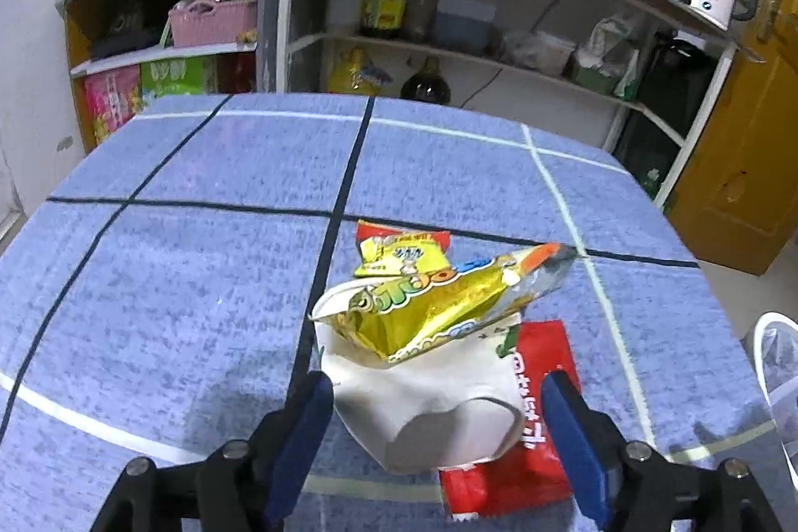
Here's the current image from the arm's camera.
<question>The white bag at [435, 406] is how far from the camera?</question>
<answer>About 10.9 cm.</answer>
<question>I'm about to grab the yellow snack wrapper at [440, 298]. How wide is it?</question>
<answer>About 2.7 cm across.</answer>
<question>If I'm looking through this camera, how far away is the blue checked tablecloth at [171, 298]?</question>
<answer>That's 15.1 cm.</answer>
